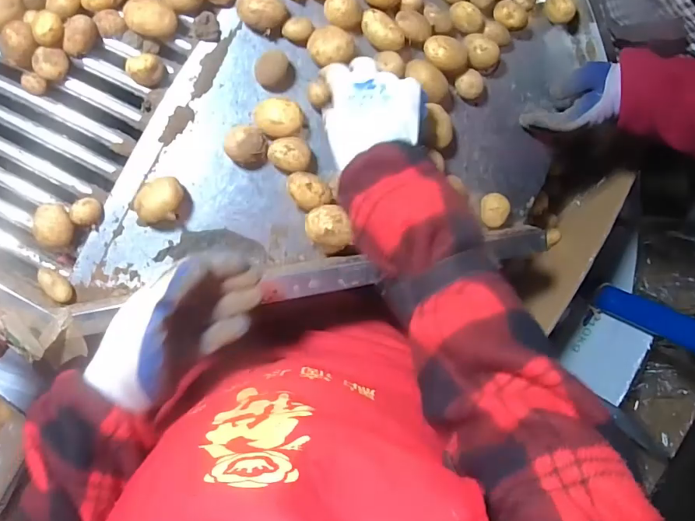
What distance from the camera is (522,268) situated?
80.9 centimetres

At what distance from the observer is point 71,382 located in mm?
311

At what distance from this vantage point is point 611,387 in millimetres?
916

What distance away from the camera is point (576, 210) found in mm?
774

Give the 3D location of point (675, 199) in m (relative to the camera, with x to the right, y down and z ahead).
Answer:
(0.940, -0.189, 1.114)

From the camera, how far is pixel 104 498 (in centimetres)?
28.5

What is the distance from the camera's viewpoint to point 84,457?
0.937ft

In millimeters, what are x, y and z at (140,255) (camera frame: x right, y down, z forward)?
(-217, -8, 473)

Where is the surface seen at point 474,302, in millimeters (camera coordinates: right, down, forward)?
(88, 27, 320)

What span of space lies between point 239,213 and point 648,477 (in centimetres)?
116.3

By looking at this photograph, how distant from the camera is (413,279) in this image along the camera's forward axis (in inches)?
13.95

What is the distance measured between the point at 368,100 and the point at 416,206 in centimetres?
12.1

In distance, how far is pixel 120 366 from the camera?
1.051 ft

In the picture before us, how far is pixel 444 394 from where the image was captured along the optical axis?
0.323 metres
